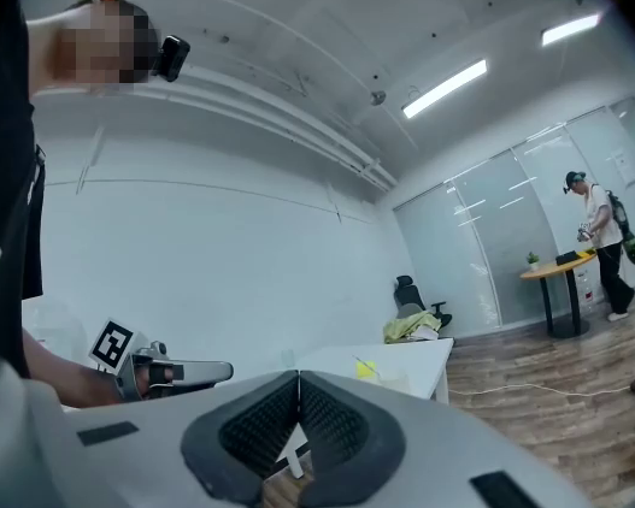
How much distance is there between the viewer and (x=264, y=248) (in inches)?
52.72

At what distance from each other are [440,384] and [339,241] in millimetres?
1630

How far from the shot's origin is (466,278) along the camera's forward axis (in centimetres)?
217.5

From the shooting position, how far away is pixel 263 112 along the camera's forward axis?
132.2 cm

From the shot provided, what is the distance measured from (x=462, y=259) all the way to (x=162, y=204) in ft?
10.957

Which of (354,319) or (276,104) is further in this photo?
(354,319)

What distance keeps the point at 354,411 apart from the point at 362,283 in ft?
6.759

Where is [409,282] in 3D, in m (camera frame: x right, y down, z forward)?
(1.383, 0.406, 2.584)

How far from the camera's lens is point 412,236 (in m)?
2.804

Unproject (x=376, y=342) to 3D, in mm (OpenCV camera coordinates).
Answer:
(674, 977, 1855)

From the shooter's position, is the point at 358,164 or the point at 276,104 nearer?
the point at 276,104

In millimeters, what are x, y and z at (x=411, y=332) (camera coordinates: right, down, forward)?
(1062, 858, 1810)

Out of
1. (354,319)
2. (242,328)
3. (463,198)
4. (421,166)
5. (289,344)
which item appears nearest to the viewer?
(242,328)

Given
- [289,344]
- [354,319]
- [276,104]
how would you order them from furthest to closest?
[354,319]
[276,104]
[289,344]

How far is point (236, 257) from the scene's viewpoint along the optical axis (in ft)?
3.806

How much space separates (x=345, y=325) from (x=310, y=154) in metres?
2.264

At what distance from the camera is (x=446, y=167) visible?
7.866ft

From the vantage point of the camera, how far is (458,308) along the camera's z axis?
2.209m

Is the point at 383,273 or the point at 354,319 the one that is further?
the point at 383,273

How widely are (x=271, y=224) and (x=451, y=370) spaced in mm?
2298

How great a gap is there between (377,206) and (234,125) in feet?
8.472

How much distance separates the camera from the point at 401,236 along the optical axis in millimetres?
2909

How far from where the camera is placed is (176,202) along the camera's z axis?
100.8cm
